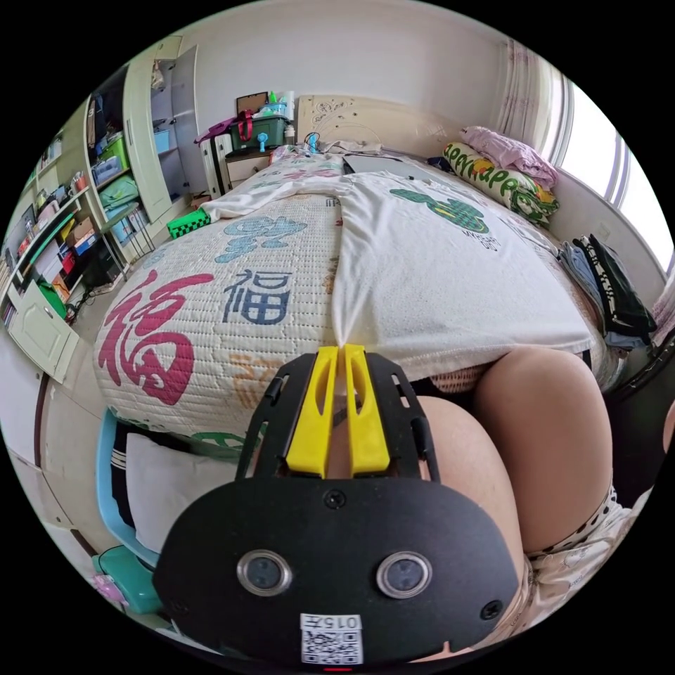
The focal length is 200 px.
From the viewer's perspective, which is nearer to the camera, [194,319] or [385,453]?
[385,453]

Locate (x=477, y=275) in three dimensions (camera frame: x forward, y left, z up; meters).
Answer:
(0.311, -0.264, 0.133)

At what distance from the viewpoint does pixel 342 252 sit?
319 mm

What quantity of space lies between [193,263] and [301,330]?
0.893 ft

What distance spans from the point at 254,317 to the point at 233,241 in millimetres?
246

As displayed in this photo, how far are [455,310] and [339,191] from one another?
0.504 metres

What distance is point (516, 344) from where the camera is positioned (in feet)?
0.777

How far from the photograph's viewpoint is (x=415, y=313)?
24.7cm

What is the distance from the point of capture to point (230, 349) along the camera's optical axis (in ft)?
0.738

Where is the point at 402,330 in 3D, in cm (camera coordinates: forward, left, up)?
(23.5, -7.6, 1.8)

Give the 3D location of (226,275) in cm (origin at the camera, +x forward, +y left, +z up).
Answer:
(28.4, 18.8, 11.5)

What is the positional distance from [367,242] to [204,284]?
28.7cm

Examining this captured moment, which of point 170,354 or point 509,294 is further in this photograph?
point 509,294

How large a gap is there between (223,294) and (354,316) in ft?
0.636

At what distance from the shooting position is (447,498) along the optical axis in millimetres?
43

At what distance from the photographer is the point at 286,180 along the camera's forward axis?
67.2 centimetres

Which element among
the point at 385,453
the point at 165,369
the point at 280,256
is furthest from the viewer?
the point at 280,256

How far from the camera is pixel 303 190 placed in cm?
50.7

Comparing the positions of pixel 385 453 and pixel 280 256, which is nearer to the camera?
pixel 385 453

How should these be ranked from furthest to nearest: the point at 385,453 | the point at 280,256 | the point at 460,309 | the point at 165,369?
the point at 280,256 → the point at 460,309 → the point at 165,369 → the point at 385,453

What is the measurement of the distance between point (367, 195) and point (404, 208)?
127 millimetres

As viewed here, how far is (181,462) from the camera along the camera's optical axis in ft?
1.143

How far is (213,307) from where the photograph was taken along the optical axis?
242 millimetres
